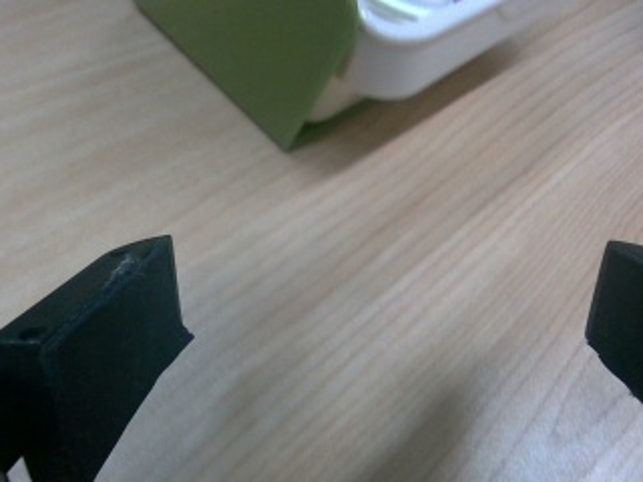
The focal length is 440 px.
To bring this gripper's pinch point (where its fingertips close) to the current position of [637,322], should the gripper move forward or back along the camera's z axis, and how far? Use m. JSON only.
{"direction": "back", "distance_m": 0.043}

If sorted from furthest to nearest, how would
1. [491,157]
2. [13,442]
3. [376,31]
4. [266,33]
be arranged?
[491,157]
[266,33]
[376,31]
[13,442]

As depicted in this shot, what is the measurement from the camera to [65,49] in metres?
0.19

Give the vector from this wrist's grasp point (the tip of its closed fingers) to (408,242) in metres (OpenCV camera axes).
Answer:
(0.014, -0.007, 0.033)

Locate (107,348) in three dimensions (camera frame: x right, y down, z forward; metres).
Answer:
(-0.033, 0.017, 0.070)

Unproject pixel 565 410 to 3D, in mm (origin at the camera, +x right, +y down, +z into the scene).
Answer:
(69, 48, 119)

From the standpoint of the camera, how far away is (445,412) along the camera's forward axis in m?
0.12

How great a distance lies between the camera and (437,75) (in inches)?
4.94

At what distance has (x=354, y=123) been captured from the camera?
17.5cm

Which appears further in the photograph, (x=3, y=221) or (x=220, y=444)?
(x=3, y=221)

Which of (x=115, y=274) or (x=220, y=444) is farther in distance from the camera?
(x=220, y=444)

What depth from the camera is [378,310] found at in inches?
5.24

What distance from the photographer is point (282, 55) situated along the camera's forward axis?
0.416 feet

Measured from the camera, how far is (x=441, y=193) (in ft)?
0.52

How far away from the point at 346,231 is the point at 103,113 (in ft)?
0.35

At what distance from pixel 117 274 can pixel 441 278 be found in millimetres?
98

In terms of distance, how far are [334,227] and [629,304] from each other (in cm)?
9.2

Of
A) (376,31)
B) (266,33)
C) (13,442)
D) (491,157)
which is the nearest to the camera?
(13,442)

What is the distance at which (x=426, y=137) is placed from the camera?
173 millimetres

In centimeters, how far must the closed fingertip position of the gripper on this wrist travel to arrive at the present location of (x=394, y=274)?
2.8

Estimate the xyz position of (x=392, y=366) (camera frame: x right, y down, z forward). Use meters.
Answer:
(0.021, 0.036, 0.124)

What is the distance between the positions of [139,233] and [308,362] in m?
0.07

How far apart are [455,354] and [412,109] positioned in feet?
0.34

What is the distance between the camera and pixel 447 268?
0.14m

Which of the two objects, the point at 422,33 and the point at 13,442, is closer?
the point at 13,442

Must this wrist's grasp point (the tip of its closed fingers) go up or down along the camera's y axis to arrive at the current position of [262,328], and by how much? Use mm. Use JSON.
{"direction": "down", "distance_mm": 18}
